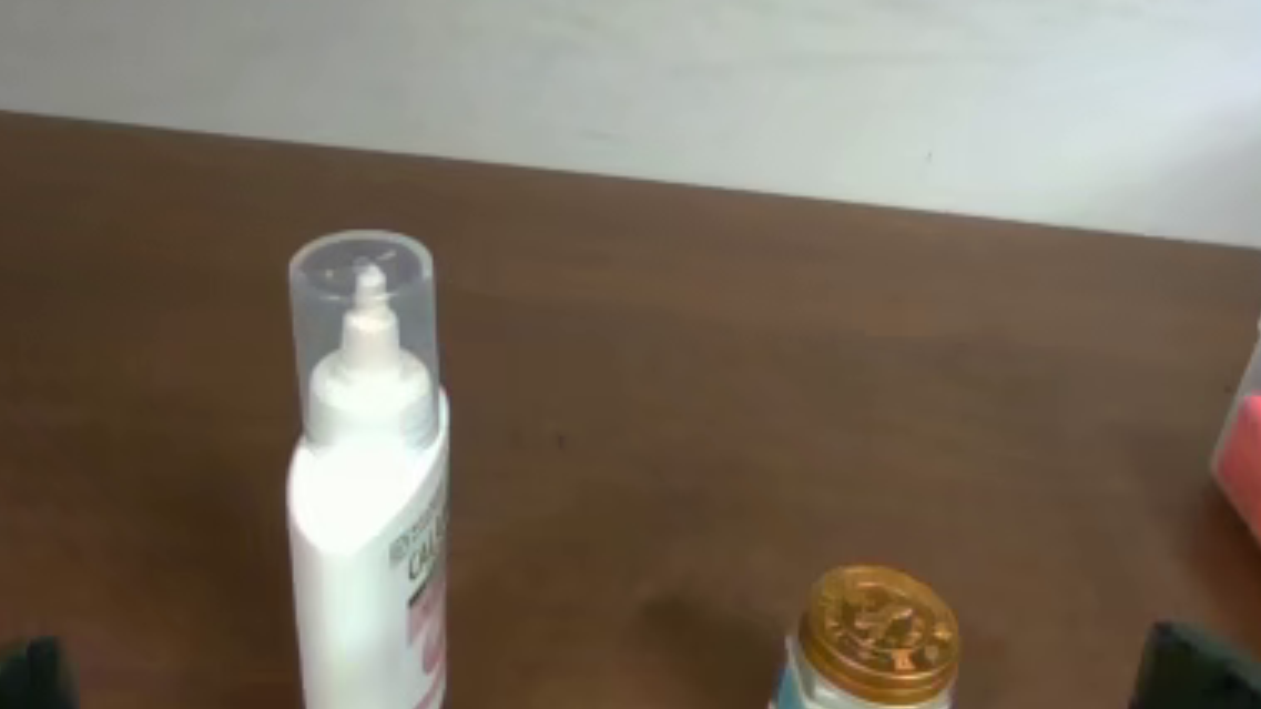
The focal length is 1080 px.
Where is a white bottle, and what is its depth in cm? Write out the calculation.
Location: (370, 454)
Edges: (291, 514), (444, 514)
Size in the image = 444 − 291 = 153 px
True size ≈ 3.4 cm
Distance from the camera = focal length × true size / size in the image = 1080 × 3.4 / 153 = 24.0 cm
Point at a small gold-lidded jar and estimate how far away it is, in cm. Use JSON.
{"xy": [860, 704], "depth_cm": 26.3}
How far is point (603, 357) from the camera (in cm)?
46.1
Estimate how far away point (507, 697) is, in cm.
30.3
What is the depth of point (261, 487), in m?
0.369
